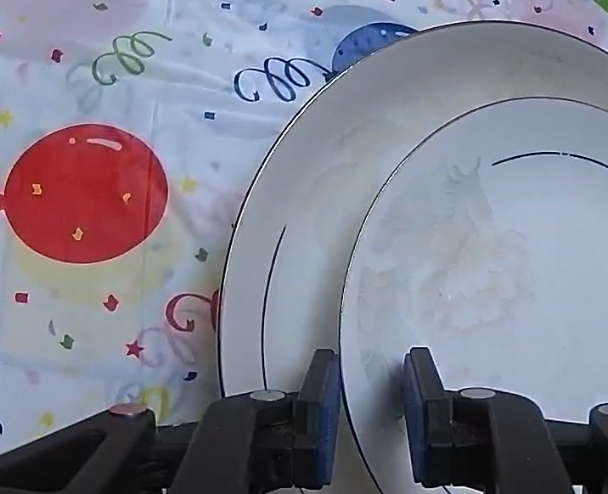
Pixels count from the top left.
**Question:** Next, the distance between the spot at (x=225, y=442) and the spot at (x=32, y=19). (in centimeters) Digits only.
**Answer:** 15.8

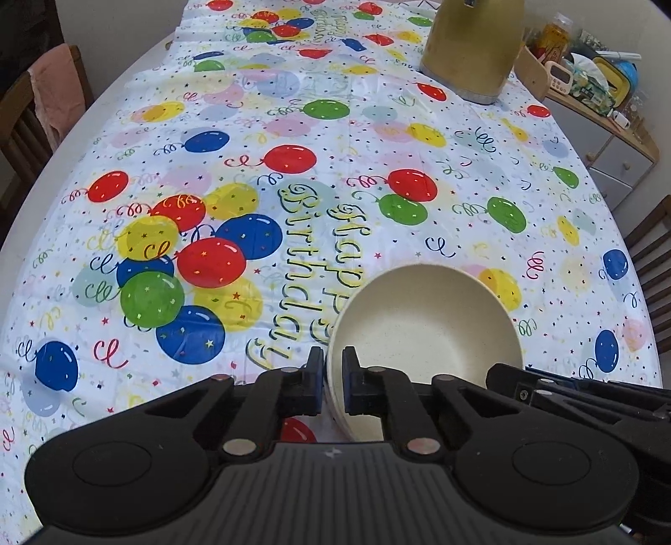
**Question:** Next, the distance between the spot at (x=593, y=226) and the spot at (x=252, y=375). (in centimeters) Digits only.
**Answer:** 41.9

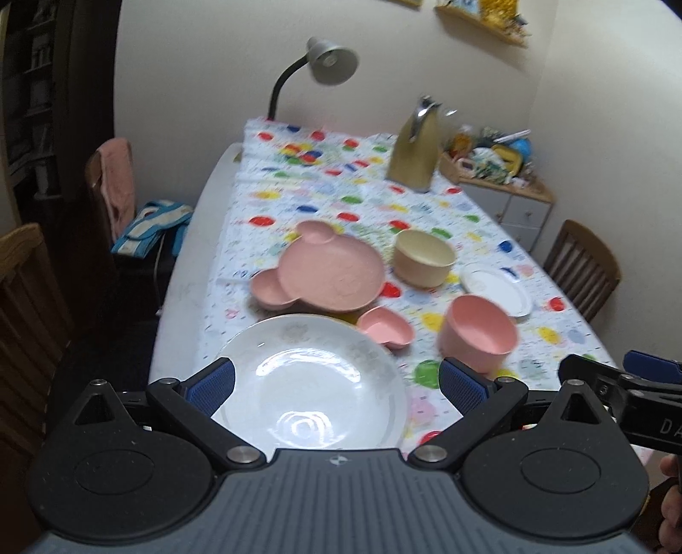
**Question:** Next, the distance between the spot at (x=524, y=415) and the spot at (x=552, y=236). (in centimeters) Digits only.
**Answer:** 150.4

